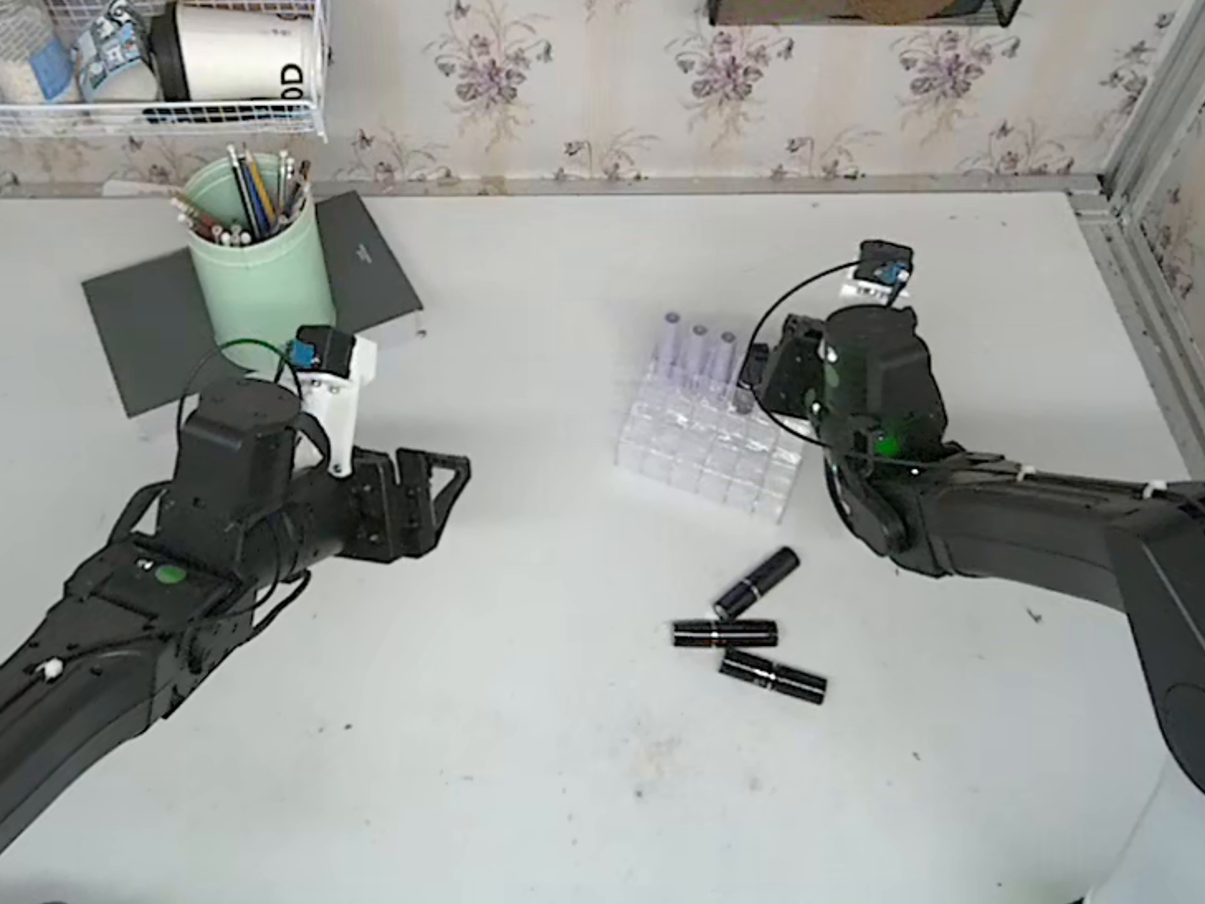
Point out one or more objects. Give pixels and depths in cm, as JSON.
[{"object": "white black cylinder", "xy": [194, 53], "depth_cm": 93.6}, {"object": "green pen cup", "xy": [257, 238], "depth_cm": 91.9}]
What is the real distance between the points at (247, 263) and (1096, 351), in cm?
76.5
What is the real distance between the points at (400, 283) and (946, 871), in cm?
63.3
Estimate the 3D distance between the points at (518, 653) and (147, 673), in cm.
40.1
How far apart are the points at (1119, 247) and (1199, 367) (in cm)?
14.1
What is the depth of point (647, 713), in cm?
88.8
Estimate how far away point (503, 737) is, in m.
0.882
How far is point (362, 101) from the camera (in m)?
1.196
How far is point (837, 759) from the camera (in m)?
0.874
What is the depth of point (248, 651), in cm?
73.0
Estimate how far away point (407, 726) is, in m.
0.883
